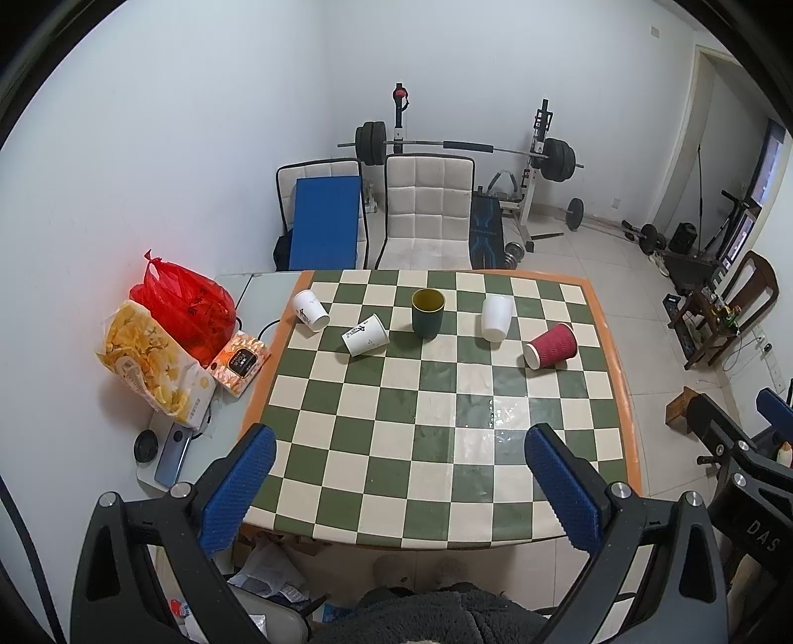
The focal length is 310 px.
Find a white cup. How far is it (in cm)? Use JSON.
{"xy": [370, 334], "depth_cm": 66.7}
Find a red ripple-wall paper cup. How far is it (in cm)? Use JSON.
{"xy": [557, 345], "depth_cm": 62.8}
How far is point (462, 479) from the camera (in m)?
0.532
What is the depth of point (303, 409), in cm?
62.6
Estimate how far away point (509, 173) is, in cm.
209.6
